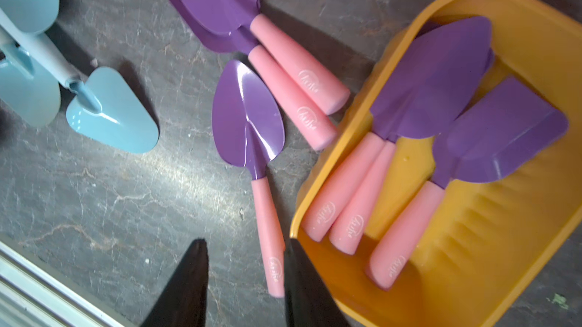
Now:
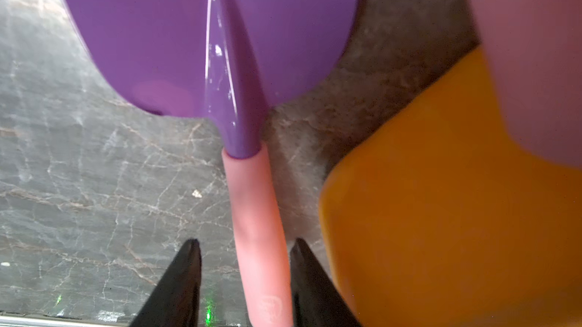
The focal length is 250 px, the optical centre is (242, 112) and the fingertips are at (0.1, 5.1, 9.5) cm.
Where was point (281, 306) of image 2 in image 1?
[280, 266]
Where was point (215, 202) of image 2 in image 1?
[250, 218]
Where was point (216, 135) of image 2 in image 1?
[249, 176]
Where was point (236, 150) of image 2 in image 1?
[254, 176]
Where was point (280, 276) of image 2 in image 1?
[278, 243]
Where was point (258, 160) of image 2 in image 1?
[263, 180]
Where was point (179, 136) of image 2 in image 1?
[235, 177]
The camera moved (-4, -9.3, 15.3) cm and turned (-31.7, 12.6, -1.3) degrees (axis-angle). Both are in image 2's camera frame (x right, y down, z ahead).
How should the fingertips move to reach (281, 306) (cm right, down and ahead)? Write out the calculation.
In image 1: (280, 266)
Lens distortion: small
Without the rotation = (280, 266) rotated by (31.7, -12.6, 1.3) degrees = (220, 111)
Parallax in y = 111 - 306 = -195 px
Pixels from centre = 111 - 112 = -1 px
Depth = (focal length * move down - pixels from centre * move ahead) / parallax = (250 * (-9.3) - (-1) * 15.3) / (-195) = (-2325 - (-15.3)) / (-195) = -2309.7 / (-195) = 11.8 cm
Right of the camera ~ 1.8 cm
Down from the camera ~ 8.5 cm
Offset = (right, down, depth) - fingertips = (1.8, 8.5, 11.8) - (0.1, 5.1, 9.5) = (1.7, 3.4, 2.3) cm
Between the fingers? no
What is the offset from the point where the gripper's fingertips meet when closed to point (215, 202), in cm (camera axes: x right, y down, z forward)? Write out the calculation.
In image 1: (250, 218)
Lens distortion: small
Without the rotation = (250, 218) rotated by (31.7, -12.6, 1.3) degrees = (194, 73)
Parallax in y = 73 - 202 = -129 px
Pixels from centre = 73 - 112 = -39 px
Depth = (focal length * move down - pixels from centre * move ahead) / parallax = (250 * (-9.3) - (-39) * 15.3) / (-129) = (-2325 - (-596.7)) / (-129) = -1728.3 / (-129) = 13.4 cm
Right of the camera ~ -1.4 cm
Down from the camera ~ 4.4 cm
Offset = (right, down, depth) - fingertips = (-1.4, 4.4, 13.4) - (0.1, 5.1, 9.5) = (-1.5, -0.7, 3.9) cm
Between the fingers? no
